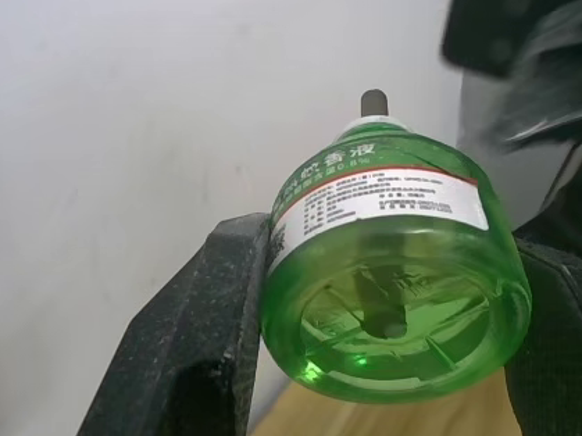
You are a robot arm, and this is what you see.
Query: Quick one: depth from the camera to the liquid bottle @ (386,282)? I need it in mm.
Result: 75
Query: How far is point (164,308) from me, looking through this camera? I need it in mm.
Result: 71
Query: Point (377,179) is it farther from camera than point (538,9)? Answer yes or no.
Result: no
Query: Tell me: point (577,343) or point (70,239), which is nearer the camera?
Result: point (577,343)
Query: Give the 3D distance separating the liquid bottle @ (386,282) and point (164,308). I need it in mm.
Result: 29
